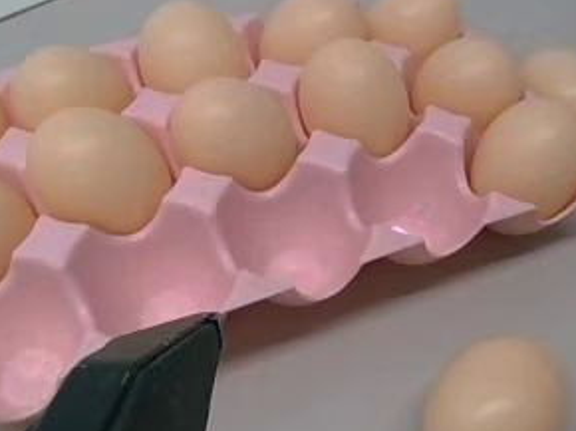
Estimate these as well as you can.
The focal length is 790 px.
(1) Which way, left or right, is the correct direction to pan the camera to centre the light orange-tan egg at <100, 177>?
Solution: left
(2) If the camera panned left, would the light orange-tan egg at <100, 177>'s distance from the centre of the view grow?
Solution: no
